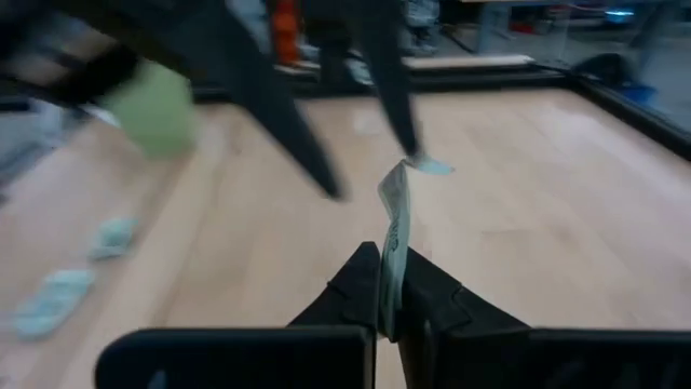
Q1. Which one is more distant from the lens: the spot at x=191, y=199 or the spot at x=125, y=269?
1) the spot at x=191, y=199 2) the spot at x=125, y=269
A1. 1

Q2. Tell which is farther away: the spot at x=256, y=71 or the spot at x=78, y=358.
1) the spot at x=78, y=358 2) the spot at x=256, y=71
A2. 1

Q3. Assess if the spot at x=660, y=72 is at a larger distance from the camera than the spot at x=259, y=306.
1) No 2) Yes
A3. 2

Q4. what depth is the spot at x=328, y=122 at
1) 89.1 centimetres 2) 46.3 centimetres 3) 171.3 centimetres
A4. 2

